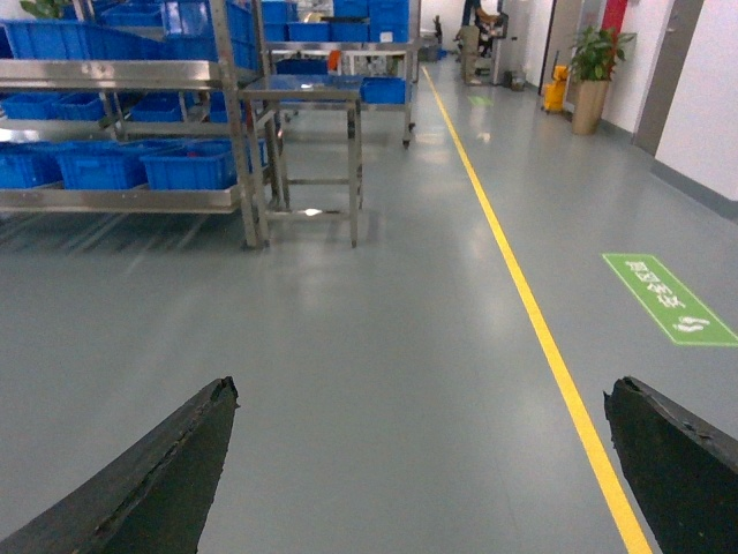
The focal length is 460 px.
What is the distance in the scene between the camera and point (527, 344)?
1.738m

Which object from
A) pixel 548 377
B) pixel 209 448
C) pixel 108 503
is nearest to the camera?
pixel 108 503

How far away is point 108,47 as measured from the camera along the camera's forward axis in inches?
80.28

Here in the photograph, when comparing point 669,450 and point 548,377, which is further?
point 548,377

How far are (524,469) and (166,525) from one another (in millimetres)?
1345

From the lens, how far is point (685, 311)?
1.956 meters

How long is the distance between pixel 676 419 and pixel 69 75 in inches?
94.24

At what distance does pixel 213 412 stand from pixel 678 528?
0.086m

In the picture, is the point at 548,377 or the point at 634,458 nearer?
the point at 634,458

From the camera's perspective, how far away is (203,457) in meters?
0.084

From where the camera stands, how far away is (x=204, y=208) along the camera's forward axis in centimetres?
217.2

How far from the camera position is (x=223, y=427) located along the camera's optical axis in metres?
0.093

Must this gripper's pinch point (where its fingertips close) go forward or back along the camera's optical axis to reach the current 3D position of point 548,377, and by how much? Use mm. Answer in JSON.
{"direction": "forward", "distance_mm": 1481}

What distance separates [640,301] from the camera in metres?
2.016

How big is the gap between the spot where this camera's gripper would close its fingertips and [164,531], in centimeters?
5.4

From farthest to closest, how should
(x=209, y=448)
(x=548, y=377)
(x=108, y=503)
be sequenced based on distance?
(x=548, y=377) > (x=209, y=448) > (x=108, y=503)

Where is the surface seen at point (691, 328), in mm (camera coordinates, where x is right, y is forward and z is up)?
(1259, 1844, -164)

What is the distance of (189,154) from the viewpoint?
2.517 meters

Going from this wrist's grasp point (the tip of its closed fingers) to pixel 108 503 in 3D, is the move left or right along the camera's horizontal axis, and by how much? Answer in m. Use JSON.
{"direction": "left", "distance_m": 0.046}

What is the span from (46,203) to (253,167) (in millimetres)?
969

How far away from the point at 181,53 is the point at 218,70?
1.653 feet

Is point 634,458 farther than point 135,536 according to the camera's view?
Yes

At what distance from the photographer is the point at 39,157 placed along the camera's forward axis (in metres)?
2.242

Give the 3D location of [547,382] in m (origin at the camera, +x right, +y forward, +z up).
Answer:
(0.574, 1.559, -0.321)

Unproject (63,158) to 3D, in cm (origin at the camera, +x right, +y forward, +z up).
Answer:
(-145.5, 213.9, 60.0)

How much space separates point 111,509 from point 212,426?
0.024m

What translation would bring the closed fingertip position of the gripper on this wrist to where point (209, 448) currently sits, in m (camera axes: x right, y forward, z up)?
(-0.040, -0.015, -0.007)
